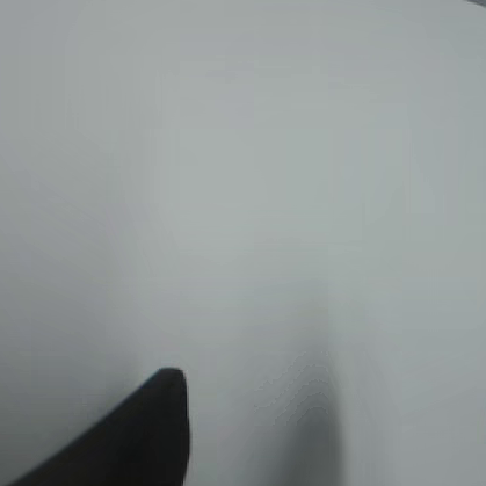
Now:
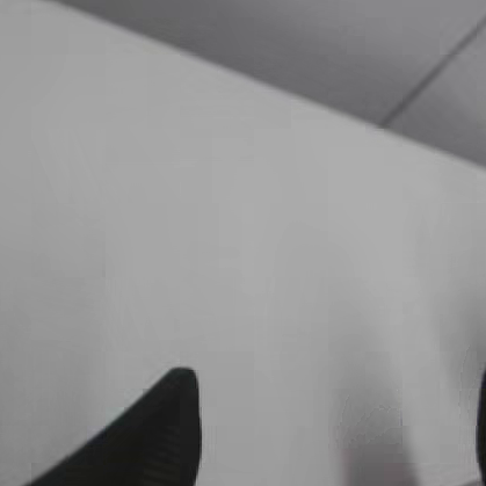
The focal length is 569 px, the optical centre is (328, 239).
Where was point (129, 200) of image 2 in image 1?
[456, 136]
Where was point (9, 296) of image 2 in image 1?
[366, 231]
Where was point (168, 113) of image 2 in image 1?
[474, 46]
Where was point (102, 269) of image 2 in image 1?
[446, 209]
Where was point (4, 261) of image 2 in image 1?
[355, 195]
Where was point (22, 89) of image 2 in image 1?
[340, 24]
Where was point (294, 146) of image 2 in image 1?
out of view
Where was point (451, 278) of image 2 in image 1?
out of view
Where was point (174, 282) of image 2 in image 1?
out of view
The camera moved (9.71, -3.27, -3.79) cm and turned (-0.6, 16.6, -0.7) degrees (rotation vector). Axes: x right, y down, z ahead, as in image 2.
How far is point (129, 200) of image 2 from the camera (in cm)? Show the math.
In image 1: (456, 136)
Lens distortion: small
Without the rotation = (456, 136) rotated by (0.6, -16.6, 0.7) degrees = (290, 133)
Parallax in x = 290 − 129 = 161 px
Pixels from centre = 290 − 328 = -38 px
Depth = (focal length × move right − pixels from centre × move ahead) / parallax = (569 × 9.71 − (-38) × (-3.79)) / 161 = (5524.99 − 144.02) / 161 = 5380.97 / 161 = 33.4 cm
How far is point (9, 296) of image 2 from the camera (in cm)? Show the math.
In image 1: (366, 231)
Lens distortion: small
Without the rotation = (366, 231) rotated by (0.6, -16.6, 0.7) degrees = (199, 224)
Parallax in x = 199 − 9 = 190 px
Pixels from centre = 199 − 328 = -129 px
Depth = (focal length × move right − pixels from centre × move ahead) / parallax = (569 × 9.71 − (-129) × (-3.79)) / 190 = (5524.99 − 488.91) / 190 = 5036.08 / 190 = 26.5 cm
